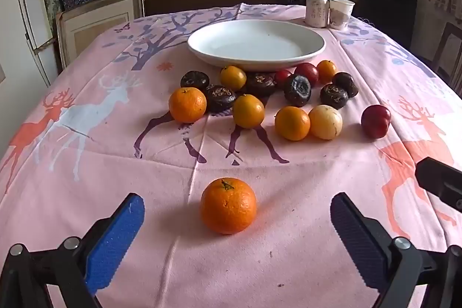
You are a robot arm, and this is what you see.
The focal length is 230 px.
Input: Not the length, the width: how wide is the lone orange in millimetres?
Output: 43 mm
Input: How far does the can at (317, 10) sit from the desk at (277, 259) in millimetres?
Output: 592 mm
